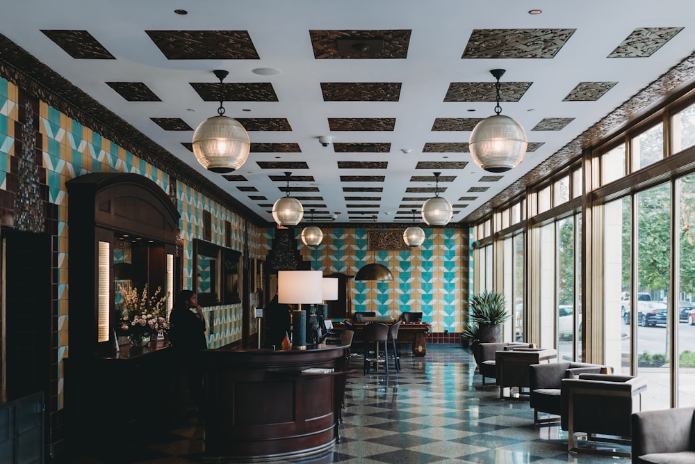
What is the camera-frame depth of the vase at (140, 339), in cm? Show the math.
Opposite edges: (128, 341), (151, 339)
Real size parallel to the image plane ≈ 26.9 cm
Apparent size = √((151 - 128)² + (341 - 339)²) = 23 px
Focal length ≈ 660 px
Depth = focal length · real size / apparent size = 660 · 26.9 / 23 = 771.9 cm
